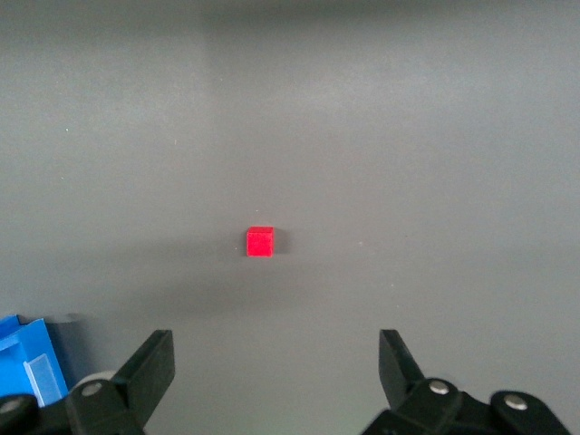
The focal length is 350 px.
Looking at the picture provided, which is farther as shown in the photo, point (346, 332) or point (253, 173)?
point (346, 332)

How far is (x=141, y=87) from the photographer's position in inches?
19.09

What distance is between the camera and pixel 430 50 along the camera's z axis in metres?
0.477

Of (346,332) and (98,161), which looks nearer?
(98,161)

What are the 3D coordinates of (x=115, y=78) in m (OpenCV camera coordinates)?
(-0.245, -0.195, 0.482)

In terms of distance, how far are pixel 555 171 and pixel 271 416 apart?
1.969 feet

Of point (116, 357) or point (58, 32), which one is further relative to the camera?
point (116, 357)

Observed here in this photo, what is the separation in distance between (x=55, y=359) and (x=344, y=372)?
0.461 metres

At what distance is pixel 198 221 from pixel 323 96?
25.7 centimetres

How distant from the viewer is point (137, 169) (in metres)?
0.510

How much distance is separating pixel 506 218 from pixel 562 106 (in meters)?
0.174

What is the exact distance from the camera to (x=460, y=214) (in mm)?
528

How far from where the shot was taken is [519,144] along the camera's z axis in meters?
0.505

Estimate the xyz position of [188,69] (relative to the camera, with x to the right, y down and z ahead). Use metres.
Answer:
(-0.144, -0.206, 0.480)

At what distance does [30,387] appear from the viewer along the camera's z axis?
57.0 cm

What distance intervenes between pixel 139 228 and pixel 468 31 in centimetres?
54.6

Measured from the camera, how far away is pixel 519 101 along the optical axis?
49.2 centimetres

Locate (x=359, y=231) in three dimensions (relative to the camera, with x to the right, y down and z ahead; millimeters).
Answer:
(102, 19, 533)

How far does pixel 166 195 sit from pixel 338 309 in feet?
1.048

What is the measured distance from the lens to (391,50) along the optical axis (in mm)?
476

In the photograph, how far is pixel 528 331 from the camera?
0.572m
